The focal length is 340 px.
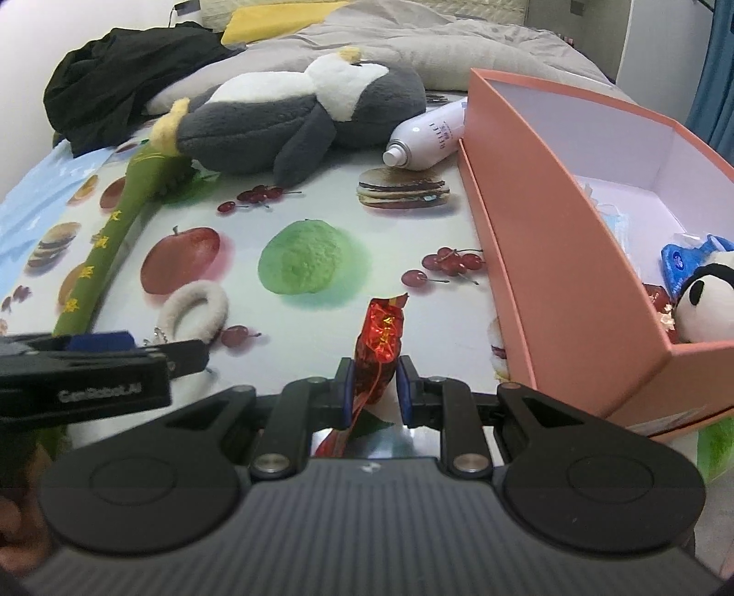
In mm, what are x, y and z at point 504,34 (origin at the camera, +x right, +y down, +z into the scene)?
(447, -847, 860)

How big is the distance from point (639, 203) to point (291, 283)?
42.5cm

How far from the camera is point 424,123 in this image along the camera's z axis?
0.335 meters

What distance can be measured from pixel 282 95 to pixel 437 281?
9.75 inches

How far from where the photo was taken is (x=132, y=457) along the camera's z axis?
4.8 cm

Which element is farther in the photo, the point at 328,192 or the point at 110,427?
the point at 328,192

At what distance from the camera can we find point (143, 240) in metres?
0.294

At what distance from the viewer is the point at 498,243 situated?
23.0cm

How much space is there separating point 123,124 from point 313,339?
0.611 metres

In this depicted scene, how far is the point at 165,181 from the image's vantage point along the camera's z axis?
0.330m

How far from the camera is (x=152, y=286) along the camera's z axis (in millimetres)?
249

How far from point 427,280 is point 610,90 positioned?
896 millimetres

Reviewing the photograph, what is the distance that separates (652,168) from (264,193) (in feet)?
1.645

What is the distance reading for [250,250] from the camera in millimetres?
278

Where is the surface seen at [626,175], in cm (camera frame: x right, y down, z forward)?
(34.1, -14.5, 34.7)

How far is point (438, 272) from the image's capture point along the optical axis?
25.8cm

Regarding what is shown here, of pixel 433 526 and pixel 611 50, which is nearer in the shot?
pixel 433 526

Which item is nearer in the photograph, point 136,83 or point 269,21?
point 136,83

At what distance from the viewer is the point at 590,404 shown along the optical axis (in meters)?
0.104

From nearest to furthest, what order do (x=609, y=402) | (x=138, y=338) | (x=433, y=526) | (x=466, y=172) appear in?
(x=433, y=526)
(x=609, y=402)
(x=138, y=338)
(x=466, y=172)

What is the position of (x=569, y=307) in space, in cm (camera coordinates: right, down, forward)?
(8.4, 1.0, 12.9)

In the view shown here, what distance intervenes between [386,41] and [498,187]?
512 mm

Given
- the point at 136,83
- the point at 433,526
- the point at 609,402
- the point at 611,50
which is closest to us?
the point at 433,526
